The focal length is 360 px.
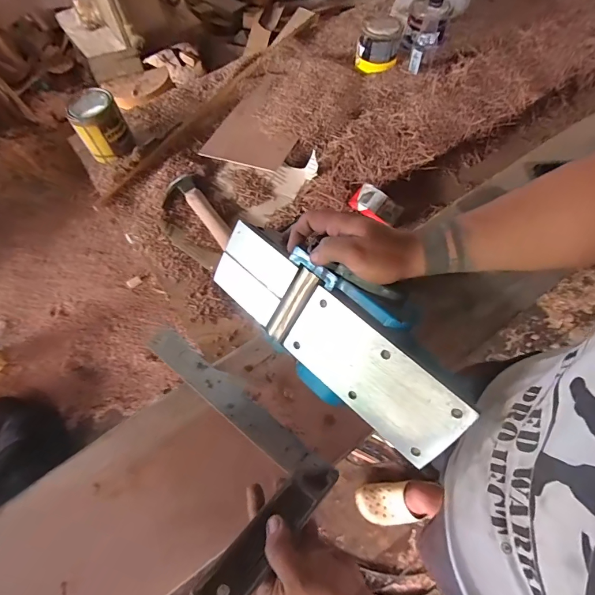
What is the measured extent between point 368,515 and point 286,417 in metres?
0.86

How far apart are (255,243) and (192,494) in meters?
0.34

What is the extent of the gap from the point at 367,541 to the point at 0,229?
215.0 cm

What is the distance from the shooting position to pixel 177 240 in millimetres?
739

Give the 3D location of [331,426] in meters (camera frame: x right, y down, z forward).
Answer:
(0.046, 0.178, 0.499)

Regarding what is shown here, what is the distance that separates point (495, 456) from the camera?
1.086 feet

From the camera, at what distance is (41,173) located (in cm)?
196.1

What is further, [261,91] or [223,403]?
[261,91]

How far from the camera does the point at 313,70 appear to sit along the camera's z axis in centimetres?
92.3

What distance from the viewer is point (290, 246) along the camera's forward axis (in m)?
0.43

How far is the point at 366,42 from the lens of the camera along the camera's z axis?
2.910ft

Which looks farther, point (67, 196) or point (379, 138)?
point (67, 196)

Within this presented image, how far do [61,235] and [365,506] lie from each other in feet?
5.84

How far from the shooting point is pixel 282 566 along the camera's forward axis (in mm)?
347

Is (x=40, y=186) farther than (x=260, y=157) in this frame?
Yes

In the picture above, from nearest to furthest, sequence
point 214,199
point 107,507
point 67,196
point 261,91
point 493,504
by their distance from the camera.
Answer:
point 493,504, point 107,507, point 214,199, point 261,91, point 67,196

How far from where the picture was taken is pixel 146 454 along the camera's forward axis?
0.50m

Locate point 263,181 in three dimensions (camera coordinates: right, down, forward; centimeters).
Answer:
(-7.4, -25.3, 78.9)

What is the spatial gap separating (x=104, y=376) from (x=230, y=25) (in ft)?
6.95

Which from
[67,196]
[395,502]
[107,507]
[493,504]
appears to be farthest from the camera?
[67,196]

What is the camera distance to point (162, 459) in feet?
1.63

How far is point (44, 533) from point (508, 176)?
93.0 centimetres

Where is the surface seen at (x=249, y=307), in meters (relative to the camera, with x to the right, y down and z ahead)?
(-0.063, 0.013, 0.479)
